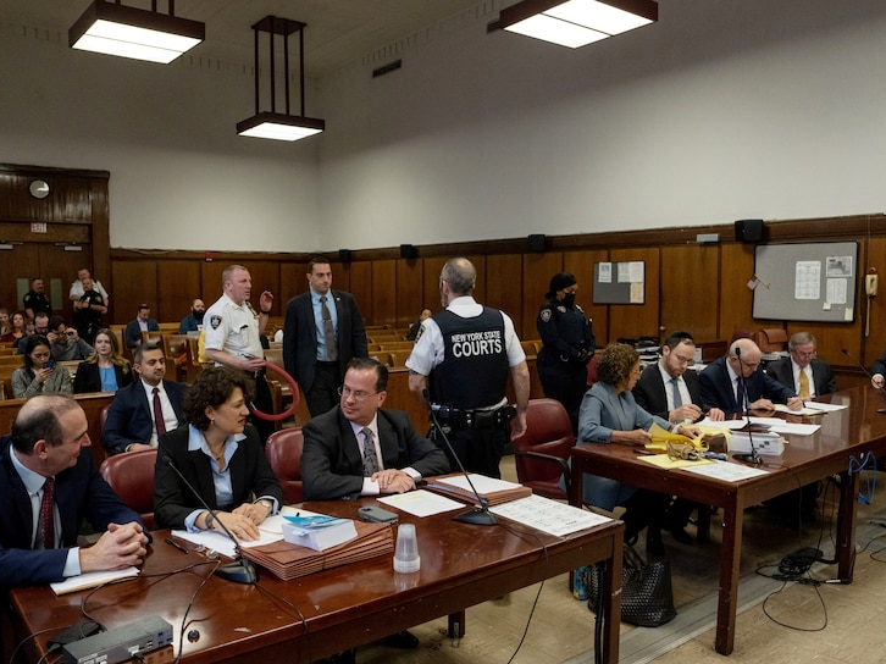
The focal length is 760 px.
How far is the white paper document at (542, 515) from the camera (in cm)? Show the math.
Endpoints: (489, 508), (611, 520)
True size ≈ 39.1 cm
Apparent size = sqrt((611 - 489)^2 + (520 - 508)^2) = 123 px
Depth = focal length * true size / apparent size = 760 * 39.1 / 123 = 241.6 cm
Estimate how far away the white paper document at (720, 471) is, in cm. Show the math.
Endpoints: (683, 468), (768, 472)
True size ≈ 34.6 cm
Apparent size = sqrt((768 - 683)^2 + (472 - 468)^2) = 85 px
Depth = focal length * true size / apparent size = 760 * 34.6 / 85 = 309.4 cm
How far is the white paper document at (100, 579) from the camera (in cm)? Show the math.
Endpoints: (51, 589), (139, 570)
True size ≈ 22.7 cm
Apparent size = sqrt((139 - 51)^2 + (589 - 570)^2) = 90 px
Depth = focal length * true size / apparent size = 760 * 22.7 / 90 = 191.7 cm
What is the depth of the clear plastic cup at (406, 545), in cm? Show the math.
Endpoints: (406, 523), (406, 574)
True size ≈ 13.1 cm
Apparent size = 574 - 523 = 51 px
Depth = focal length * true size / apparent size = 760 * 13.1 / 51 = 195.2 cm
